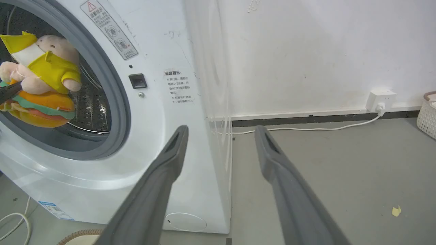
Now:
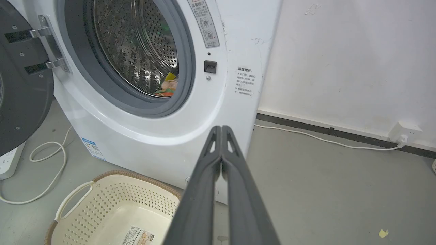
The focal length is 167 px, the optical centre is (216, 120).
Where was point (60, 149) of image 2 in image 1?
[22, 220]
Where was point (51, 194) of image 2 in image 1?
out of view
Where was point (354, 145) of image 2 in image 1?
[337, 126]
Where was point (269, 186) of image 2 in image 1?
[265, 195]
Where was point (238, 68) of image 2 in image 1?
[165, 73]
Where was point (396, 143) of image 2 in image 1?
[376, 113]
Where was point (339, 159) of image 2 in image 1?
[327, 144]
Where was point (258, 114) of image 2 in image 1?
[234, 121]
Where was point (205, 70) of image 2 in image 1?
[135, 87]
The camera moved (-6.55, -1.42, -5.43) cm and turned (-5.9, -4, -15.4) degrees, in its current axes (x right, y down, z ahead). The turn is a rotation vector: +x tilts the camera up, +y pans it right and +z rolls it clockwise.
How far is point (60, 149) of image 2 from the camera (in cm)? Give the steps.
In image 1: (22, 220)
Lens distortion: too large to triangulate
Estimated depth ≈ 74.5 cm
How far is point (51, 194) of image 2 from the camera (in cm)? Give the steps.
In image 1: out of view, so can't triangulate
Estimated depth ≈ 58.6 cm
